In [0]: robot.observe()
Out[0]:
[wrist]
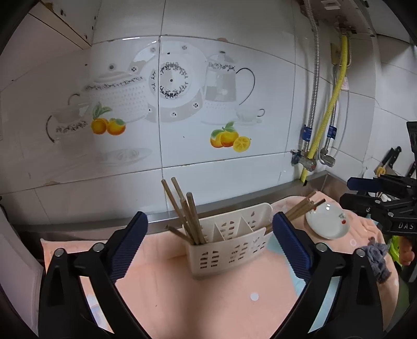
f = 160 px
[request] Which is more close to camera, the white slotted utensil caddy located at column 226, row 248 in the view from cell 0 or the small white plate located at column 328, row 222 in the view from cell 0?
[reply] The white slotted utensil caddy.
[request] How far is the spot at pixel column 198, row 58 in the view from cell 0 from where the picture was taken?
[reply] About 9.3 inches.
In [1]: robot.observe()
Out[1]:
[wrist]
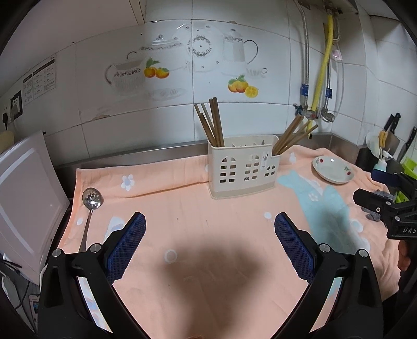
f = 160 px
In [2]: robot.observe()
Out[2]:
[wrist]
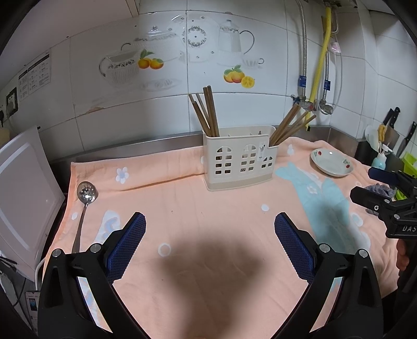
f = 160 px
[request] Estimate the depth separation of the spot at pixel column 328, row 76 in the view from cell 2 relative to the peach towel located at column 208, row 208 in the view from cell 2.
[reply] About 2.6 inches.
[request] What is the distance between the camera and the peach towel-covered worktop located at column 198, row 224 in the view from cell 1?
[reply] About 13.1 inches.
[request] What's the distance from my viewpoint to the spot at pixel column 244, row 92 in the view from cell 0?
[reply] About 11.7 inches.
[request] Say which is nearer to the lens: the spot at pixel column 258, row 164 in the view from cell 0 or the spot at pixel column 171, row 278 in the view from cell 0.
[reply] The spot at pixel column 171, row 278 in the view from cell 0.
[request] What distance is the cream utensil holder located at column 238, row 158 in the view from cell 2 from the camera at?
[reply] About 14.4 inches.
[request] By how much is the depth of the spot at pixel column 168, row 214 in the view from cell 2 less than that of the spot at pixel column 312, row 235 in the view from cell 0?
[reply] 2.8 inches.
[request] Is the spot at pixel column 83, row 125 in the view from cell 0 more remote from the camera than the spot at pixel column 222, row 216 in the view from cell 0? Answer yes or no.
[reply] No.
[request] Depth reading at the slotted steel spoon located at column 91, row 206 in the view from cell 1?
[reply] About 13.8 inches.
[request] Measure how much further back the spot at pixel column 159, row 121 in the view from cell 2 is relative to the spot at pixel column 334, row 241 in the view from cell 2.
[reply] About 6.5 inches.
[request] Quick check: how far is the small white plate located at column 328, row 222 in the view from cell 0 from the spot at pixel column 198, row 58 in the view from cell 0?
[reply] About 24.3 inches.
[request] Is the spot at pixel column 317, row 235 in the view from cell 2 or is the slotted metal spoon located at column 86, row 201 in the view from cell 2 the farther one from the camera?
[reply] The slotted metal spoon located at column 86, row 201 in the view from cell 2.
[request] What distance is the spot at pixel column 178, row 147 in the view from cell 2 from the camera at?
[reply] About 16.7 inches.
